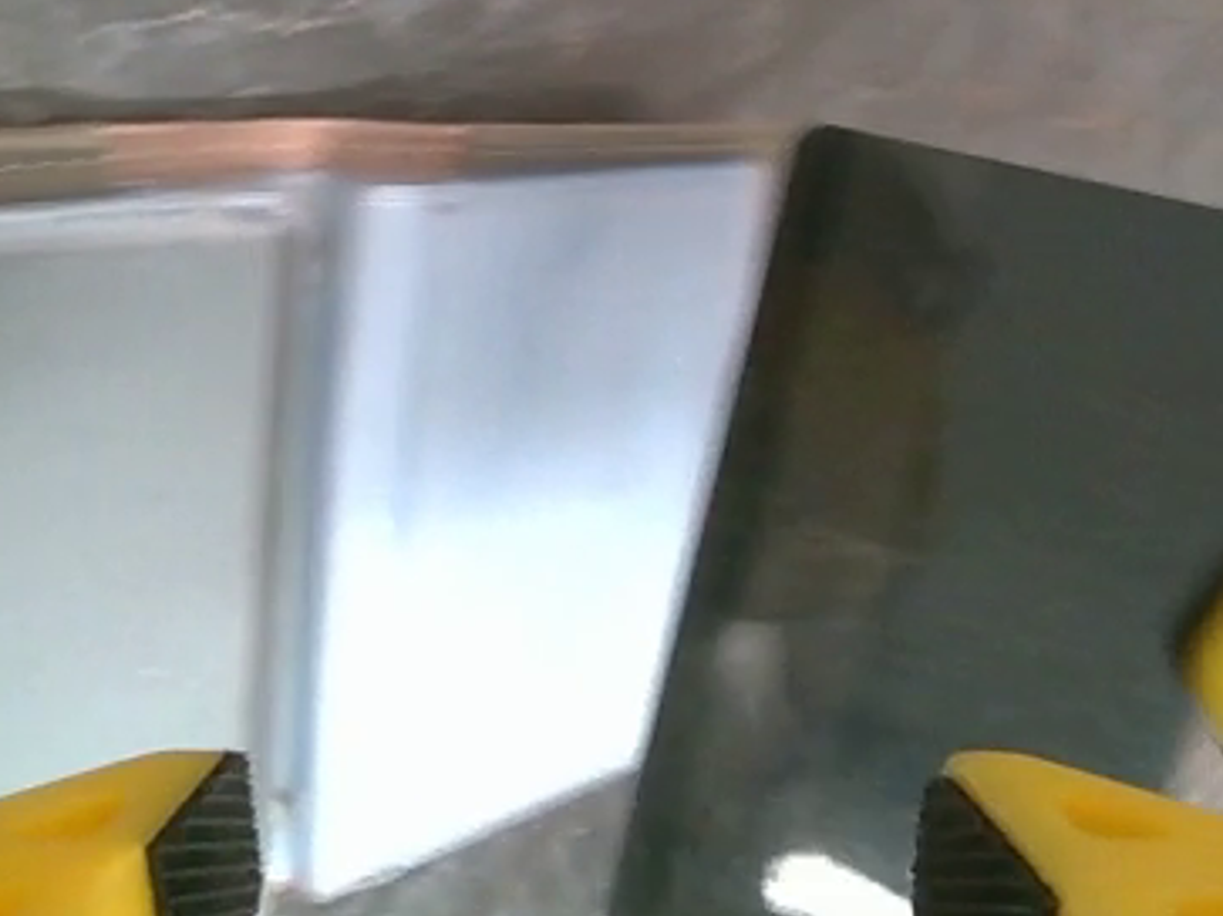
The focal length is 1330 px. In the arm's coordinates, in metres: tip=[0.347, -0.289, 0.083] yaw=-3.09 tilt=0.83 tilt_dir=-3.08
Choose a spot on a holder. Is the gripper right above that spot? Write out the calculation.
Holder: pixel (11, 520)
Where the gripper would land: (138, 499)
Error right in the image ≈ -0.012 m
Error up in the image ≈ 0.004 m
Image right, in the arm's axes = (cos(yaw), sin(yaw)) = (cos(-3.09), sin(-3.09)) = (-0.999, -0.052)
Image up, in the arm's axes = (-sin(yaw), cos(yaw)) = (0.052, -0.999)
Move = error right · image right + error up · image up = -0.012 · (-0.999, -0.052) + 0.004 · (0.052, -0.999) = (0.012, -0.003) m
Goal = tip + move = (0.347, -0.289) + (0.012, -0.003) = (0.359, -0.292) m
Distance to move = √(0.012² + (-0.003)²) = 0.012 m
Lined up (within 0.02 m)? 0.012 < 0.02, so yes
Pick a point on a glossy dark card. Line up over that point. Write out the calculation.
Glossy dark card: pixel (992, 520)
Where the gripper would land: (138, 499)
Error right in the image ≈ 0.054 m
Error up in the image ≈ -0.001 m
Image right, in the arm's axes = (cos(yaw), sin(yaw)) = (cos(-3.09), sin(-3.09)) = (-0.999, -0.052)
Image up, in the arm's axes = (-sin(yaw), cos(yaw)) = (0.052, -0.999)
Move = error right · image right + error up · image up = 0.054 · (-0.999, -0.052) + (-0.001) · (0.052, -0.999) = (-0.054, -0.002) m
Goal = tip + move = (0.347, -0.289) + (-0.054, -0.002) = (0.293, -0.291) m
Distance to move = √((-0.054)² + (-0.002)²) = 0.054 m
Lined up before the move (within 0.02 m)? 0.054 ≥ 0.02, so no
